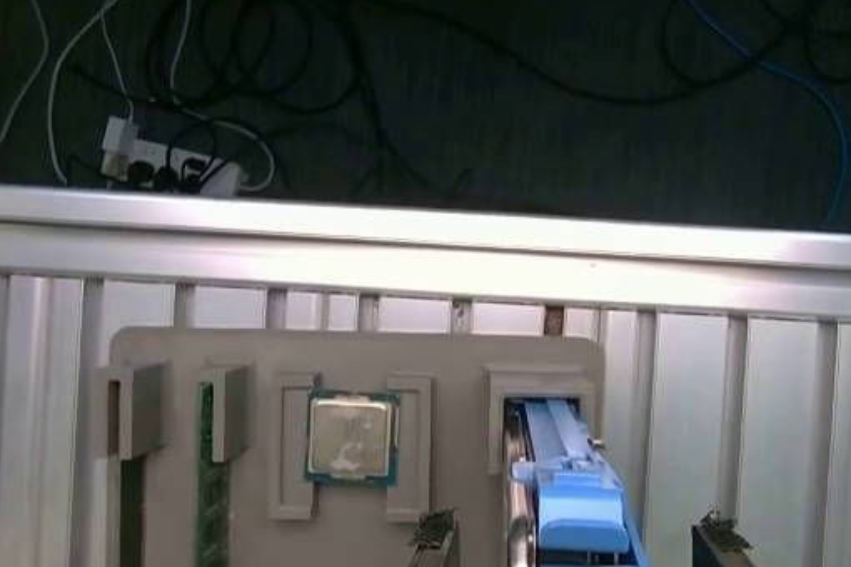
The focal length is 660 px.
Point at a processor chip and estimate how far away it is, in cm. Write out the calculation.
Position in the image: (349, 426)
Edge pixels: (349, 481), (354, 394)
Apparent span = sqrt((354 - 349)**2 + (481 - 394)**2) = 87 px
True span ~ 3.5 cm
Distance from the camera = focal length * true span / apparent span = 660 * 3.5 / 87 = 26.6 cm
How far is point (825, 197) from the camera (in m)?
1.10
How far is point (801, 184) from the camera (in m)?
1.10
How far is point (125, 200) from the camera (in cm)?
28.0
